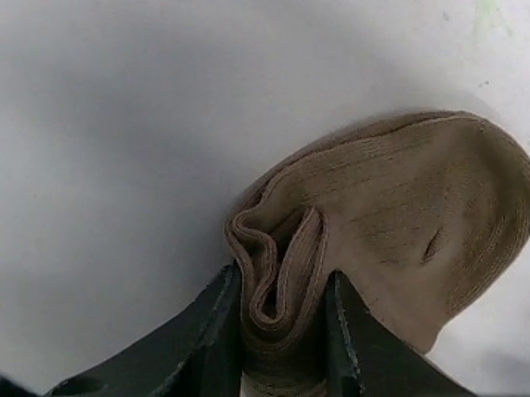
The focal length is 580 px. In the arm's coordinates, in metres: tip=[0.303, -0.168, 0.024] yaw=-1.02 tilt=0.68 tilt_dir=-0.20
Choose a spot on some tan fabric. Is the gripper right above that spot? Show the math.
Tan fabric: pixel (417, 202)
Going straight down, the gripper lands at: (287, 281)
Gap right in the image ~ 0.046 m
Gap up in the image ~ 0.010 m
Image right, in the arm's axes = (cos(yaw), sin(yaw)) = (cos(-1.02), sin(-1.02)) = (0.523, -0.852)
Image up, in the arm's axes = (-sin(yaw), cos(yaw)) = (0.852, 0.523)
Move = gap right * image right + gap up * image up = 0.046 * (0.523, -0.852) + 0.010 * (0.852, 0.523) = (0.033, -0.034) m
New position = tip + move = (0.303, -0.168) + (0.033, -0.034) = (0.336, -0.202) m
Distance to move = sqrt(0.033**2 + (-0.034)**2) = 0.047 m
Lined up (within 0.02 m)? 0.047 >= 0.02, so no
